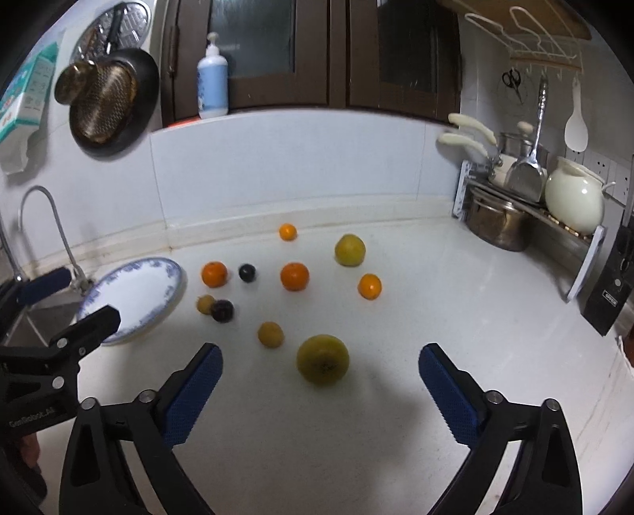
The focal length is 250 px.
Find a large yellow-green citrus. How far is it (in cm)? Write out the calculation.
Position in the image: (323, 359)
Endpoints: (300, 374), (345, 345)
Size in pixels = √((345 − 300)² + (374 − 345)²) = 54 px
Real size ≈ 4.7 cm
Depth = focal length × real size / size in pixels = 250 × 4.7 / 54 = 21.8 cm
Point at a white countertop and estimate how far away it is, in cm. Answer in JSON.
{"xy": [396, 396], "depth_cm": 20.4}
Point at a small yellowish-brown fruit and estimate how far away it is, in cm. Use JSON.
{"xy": [205, 304], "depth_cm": 28.6}
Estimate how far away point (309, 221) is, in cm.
50.5
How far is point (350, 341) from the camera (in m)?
0.27
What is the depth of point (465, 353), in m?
0.24
